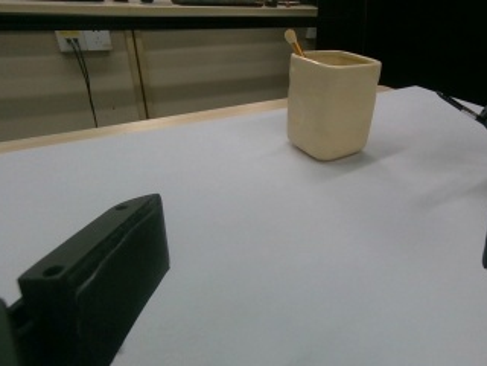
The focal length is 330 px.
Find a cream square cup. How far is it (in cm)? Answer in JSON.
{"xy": [334, 75], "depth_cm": 33.2}
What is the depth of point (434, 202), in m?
0.332
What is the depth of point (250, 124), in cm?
48.0
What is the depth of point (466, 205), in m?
0.330
